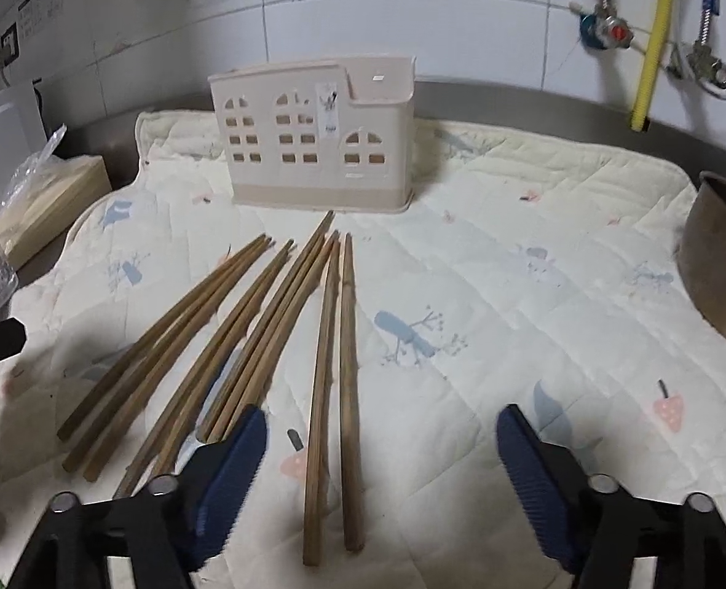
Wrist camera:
For the log: distance between the chopsticks located at x=350, y=396 and the holder located at x=318, y=140 (centimeters)? -> 22.8cm
Which is the more faraway one, the spot at pixel x=208, y=440 or the holder located at x=318, y=140? -> the holder located at x=318, y=140
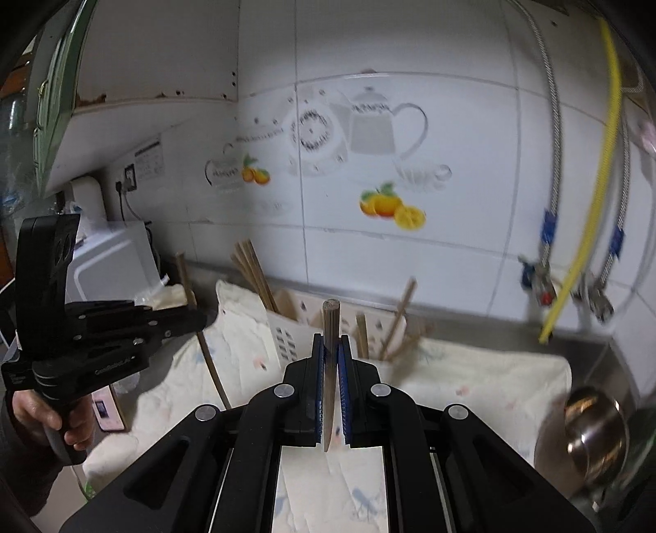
For the log: distance between the spot at pixel x=254, y=438 and the white utensil basket located at x=286, y=340 (centimeters)? -> 30.9cm
Which is the more faraway one, the pale cloth located at x=471, y=376 or the spot at pixel x=185, y=205? -> the spot at pixel x=185, y=205
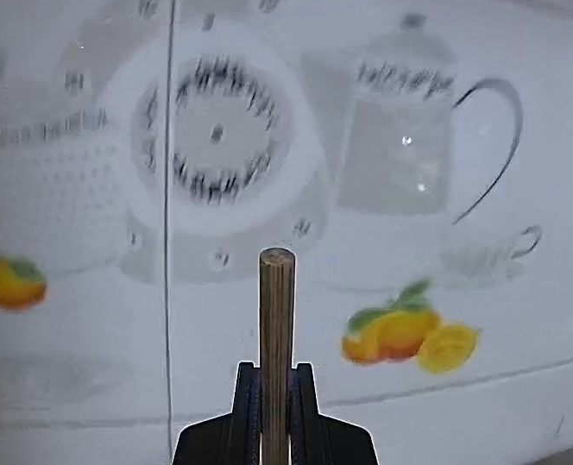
For the log: distance between the spot at pixel x=505, y=437 and the spot at pixel x=186, y=386 (centimeters)? -> 26.8cm
Which is the more faraway one, the spot at pixel x=338, y=250 or the spot at pixel x=505, y=437? -> the spot at pixel x=505, y=437
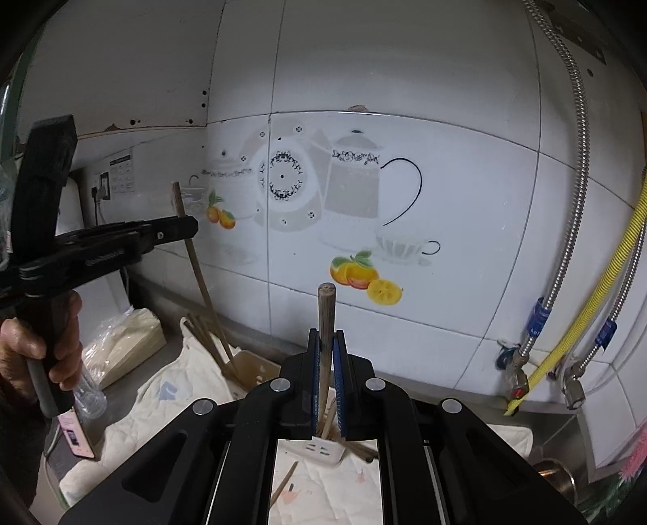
For the log: distance between the spot at pixel x=220, y=80 and the pale patterned cloth located at x=170, y=399 (centimeters)? -> 56.4cm
Which is the more faraway one, the spot at pixel x=248, y=378 or the spot at pixel x=496, y=248? -> the spot at pixel x=248, y=378
